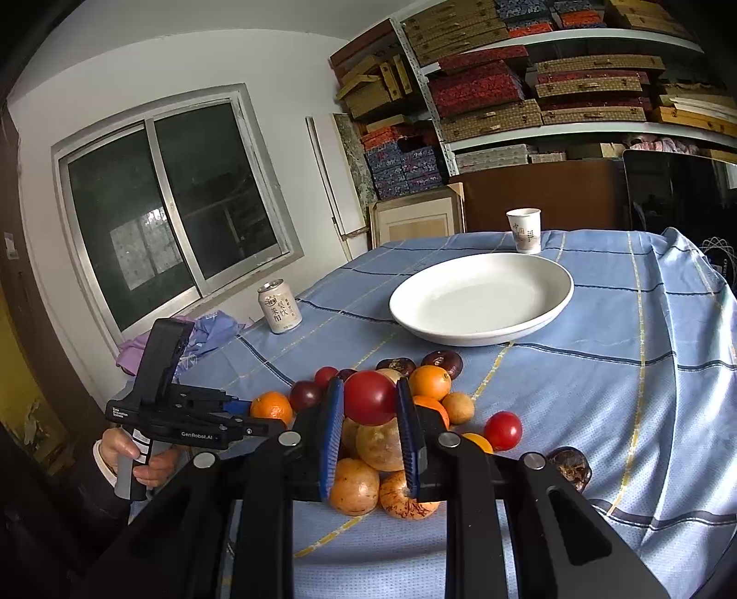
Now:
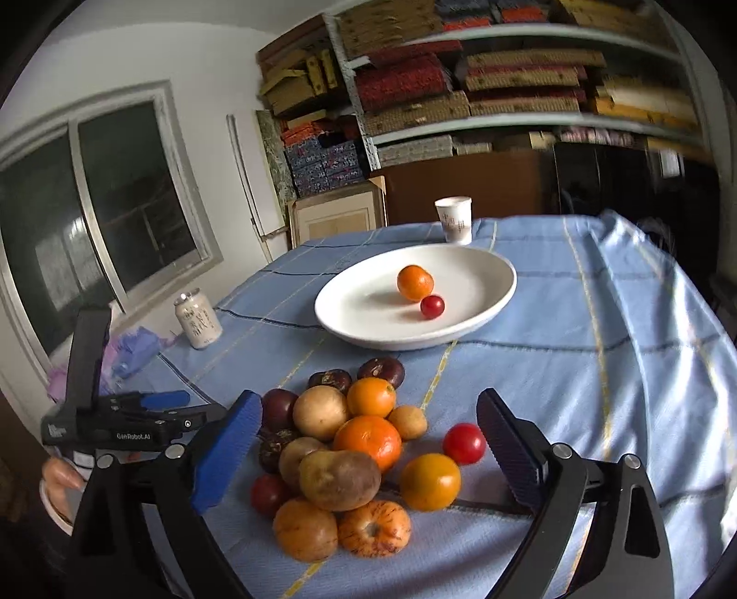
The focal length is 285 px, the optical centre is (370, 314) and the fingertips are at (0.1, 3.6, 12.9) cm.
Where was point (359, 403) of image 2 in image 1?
[418, 385]
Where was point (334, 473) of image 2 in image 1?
[385, 433]
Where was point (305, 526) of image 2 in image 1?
[352, 479]
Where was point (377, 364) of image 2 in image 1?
[439, 356]
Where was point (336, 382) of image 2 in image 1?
[401, 368]
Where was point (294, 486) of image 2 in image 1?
[350, 446]
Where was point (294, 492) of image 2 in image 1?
[349, 452]
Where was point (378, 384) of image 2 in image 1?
[437, 371]
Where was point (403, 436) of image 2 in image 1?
[452, 418]
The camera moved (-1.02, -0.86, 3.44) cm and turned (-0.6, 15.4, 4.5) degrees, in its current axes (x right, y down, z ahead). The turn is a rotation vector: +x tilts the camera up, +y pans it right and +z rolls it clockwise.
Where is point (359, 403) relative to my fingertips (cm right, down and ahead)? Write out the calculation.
Same point in image 1: (418, 385)
Lens distortion: small
With the camera's turn undone = (418, 385) rotated by (0.6, -15.4, -4.5) degrees = (346, 380)
Disparity in y = 380 − 403 = -23 px
Pixels from centre = 380 − 314 = 66 px
Depth = (focal length × move down − pixels from centre × move ahead) / disparity = (285 × (-0.86) − 66 × 3.44) / (-23) = (-245.1 − 227.04) / (-23) = -472.14 / (-23) = 20.5 cm
Right of the camera ≈ -0.8 cm
Down from the camera ≈ 6.6 cm
From the fingertips = (right, down, depth) − fingertips = (-0.8, 6.6, 20.5) − (0.1, 3.6, 12.9) = (-0.9, 3.0, 7.6) cm
Between the fingers? no
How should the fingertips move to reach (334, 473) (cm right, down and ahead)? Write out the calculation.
Same point in image 1: (385, 433)
Lens distortion: too large to triangulate
Estimated depth ≈ 12.8 cm
Right of the camera ≈ -1.8 cm
Down from the camera ≈ 8.1 cm
From the fingertips = (right, down, depth) − fingertips = (-1.8, 8.1, 12.8) − (0.1, 3.6, 12.9) = (-1.9, 4.5, -0.1) cm
Between the fingers? no
